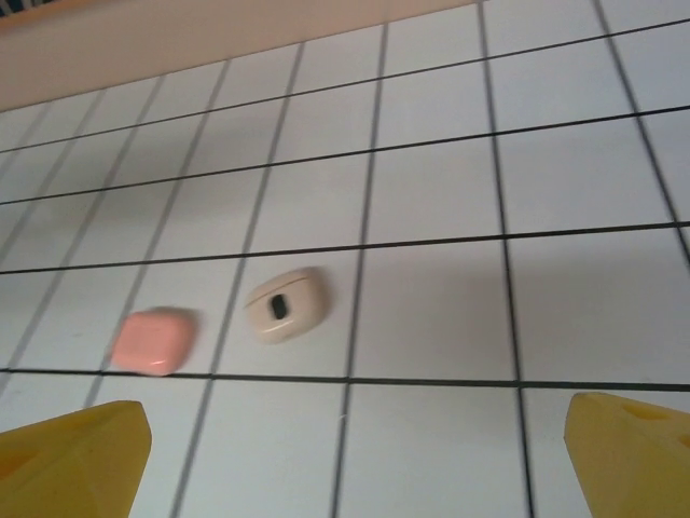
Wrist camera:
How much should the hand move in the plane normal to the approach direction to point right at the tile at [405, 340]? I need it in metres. Move 0.036 metres right and 0.091 metres down.
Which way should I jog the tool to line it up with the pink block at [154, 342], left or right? Should be left.
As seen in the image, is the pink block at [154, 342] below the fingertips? No.
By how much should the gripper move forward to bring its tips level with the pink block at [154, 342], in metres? Approx. 0.178 metres.
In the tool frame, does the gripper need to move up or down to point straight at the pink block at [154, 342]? Move the gripper down.
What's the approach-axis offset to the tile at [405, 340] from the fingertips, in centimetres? The tile at [405, 340]: 15.2 centimetres.
